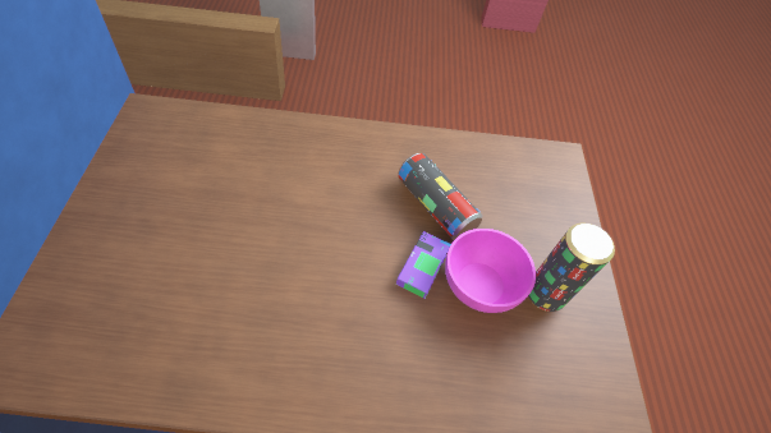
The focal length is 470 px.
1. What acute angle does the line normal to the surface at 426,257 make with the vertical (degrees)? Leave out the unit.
0
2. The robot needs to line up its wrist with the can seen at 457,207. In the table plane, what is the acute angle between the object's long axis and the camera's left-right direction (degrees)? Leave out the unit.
55
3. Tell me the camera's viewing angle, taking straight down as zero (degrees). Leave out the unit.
35
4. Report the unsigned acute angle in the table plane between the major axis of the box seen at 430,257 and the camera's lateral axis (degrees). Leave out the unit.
64
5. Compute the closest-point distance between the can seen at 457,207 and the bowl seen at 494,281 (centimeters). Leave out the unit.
1.1
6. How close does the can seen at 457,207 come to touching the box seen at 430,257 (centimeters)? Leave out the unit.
0.9
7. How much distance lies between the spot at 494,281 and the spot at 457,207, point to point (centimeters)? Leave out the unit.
11.0
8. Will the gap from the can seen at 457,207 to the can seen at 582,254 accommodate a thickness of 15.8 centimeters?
nope
